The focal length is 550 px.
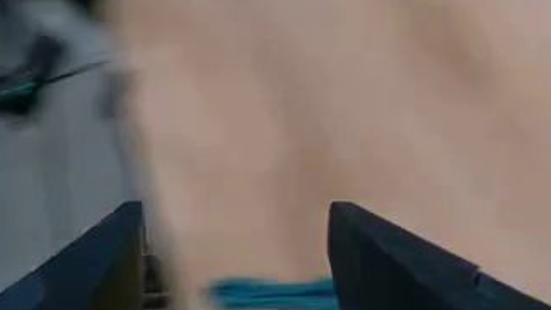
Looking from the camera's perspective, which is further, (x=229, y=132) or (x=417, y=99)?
(x=229, y=132)

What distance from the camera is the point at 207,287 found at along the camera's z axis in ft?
1.59

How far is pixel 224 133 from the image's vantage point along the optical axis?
19.82 inches

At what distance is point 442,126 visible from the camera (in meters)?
0.35

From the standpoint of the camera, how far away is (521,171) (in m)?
0.32

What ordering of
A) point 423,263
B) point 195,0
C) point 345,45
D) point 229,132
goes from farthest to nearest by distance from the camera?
point 195,0
point 229,132
point 345,45
point 423,263

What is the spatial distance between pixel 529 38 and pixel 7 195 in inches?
130.24

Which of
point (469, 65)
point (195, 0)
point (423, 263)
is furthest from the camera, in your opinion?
point (195, 0)

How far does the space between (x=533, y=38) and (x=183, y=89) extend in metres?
0.34

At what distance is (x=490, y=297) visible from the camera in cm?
7.4

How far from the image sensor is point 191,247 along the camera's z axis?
0.51 meters

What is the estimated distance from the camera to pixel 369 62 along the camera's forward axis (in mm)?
399

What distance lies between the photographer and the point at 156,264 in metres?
0.52

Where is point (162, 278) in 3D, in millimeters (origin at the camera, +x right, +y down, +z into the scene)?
(-107, 116, 516)

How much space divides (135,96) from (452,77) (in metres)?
0.39

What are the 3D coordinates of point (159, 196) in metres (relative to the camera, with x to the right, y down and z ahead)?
(-0.121, 0.043, 0.564)

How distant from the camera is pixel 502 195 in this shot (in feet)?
1.06

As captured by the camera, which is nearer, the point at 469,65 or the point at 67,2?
the point at 469,65

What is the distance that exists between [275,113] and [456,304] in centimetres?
39.2

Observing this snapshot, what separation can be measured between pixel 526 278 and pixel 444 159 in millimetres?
78

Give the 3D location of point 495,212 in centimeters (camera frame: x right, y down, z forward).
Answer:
(11.8, 3.1, 32.4)

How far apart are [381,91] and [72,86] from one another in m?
0.54
